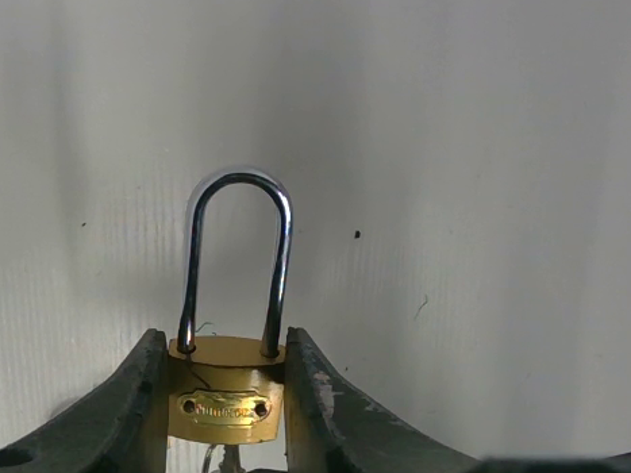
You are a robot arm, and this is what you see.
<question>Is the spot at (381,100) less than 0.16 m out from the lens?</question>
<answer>No</answer>
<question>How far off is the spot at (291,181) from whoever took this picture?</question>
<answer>0.312 m</answer>
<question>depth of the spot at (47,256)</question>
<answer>0.261 m</answer>
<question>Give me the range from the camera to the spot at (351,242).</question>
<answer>0.334 m</answer>
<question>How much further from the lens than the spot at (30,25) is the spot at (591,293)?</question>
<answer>0.180 m</answer>
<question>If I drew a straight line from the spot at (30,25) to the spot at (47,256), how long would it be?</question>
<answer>0.103 m</answer>
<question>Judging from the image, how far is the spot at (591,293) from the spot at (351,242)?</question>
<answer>0.194 m</answer>
